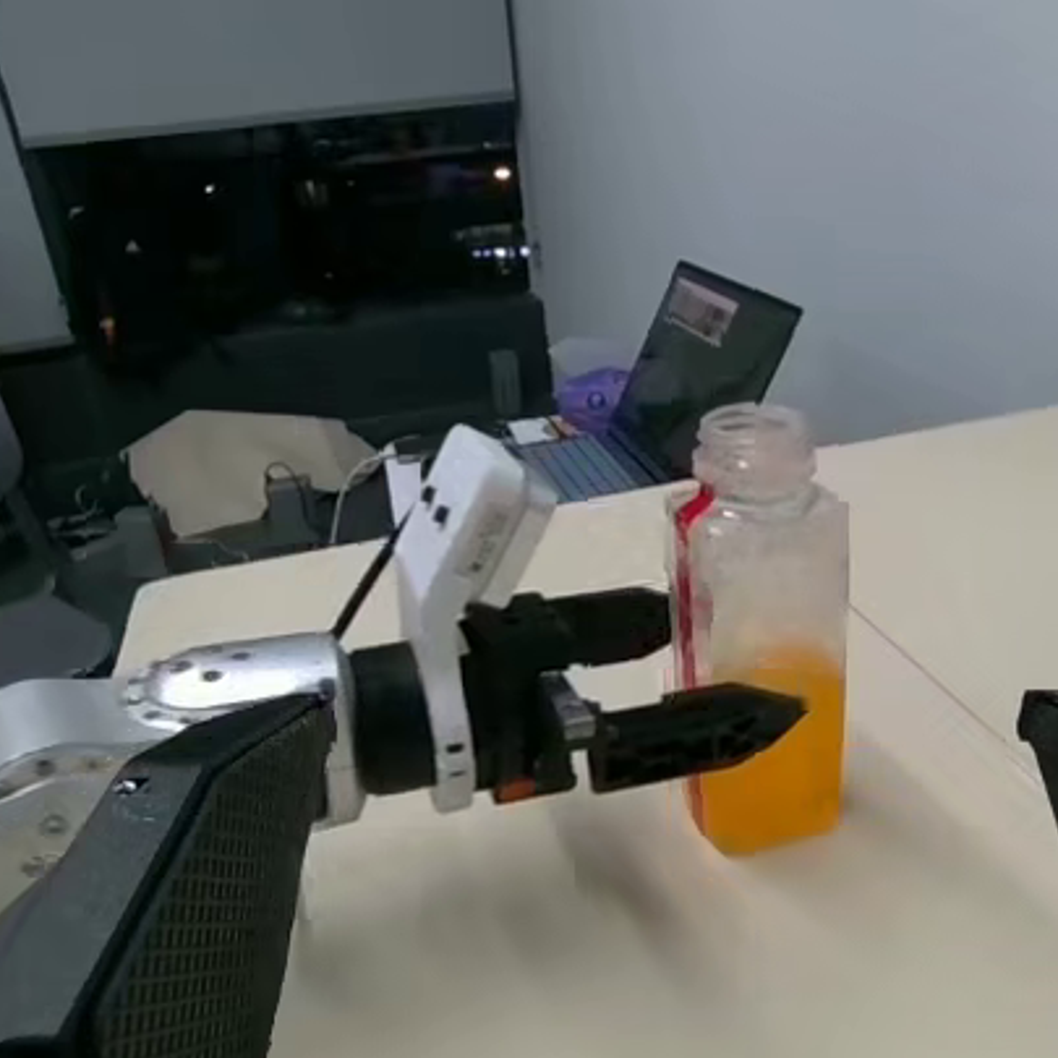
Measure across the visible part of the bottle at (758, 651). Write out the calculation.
Real size: about 16.2 cm
Edge pixels: (758, 406), (758, 852)
Size in pixels = 852 - 406 = 446 px
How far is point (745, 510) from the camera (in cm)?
33.6
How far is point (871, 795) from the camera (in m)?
0.406
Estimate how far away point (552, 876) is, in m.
0.379
